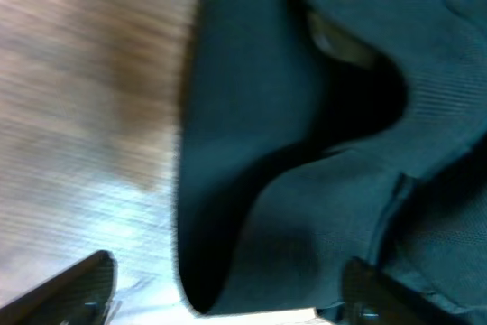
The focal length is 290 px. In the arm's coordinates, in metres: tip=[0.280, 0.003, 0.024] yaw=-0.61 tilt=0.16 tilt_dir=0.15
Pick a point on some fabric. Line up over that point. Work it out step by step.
Fabric: at (322, 144)
Where the gripper would land: (225, 255)
Offset right in the image ≈ 0.038 m
Offset up in the image ≈ 0.034 m
Image right, in the arm's axes = (cos(yaw), sin(yaw)) = (cos(-0.61), sin(-0.61)) = (0.820, -0.573)
Image up, in the arm's axes = (-sin(yaw), cos(yaw)) = (0.573, 0.820)
Move = offset right * image right + offset up * image up = 0.038 * (0.820, -0.573) + 0.034 * (0.573, 0.820) = (0.051, 0.006) m
Goal = tip + move = (0.280, 0.003) + (0.051, 0.006) = (0.331, 0.009) m
Distance to move = sqrt(0.051^2 + 0.006^2) = 0.051 m
Lined up before moving (within 0.02 m)? 0.051 >= 0.02, so no
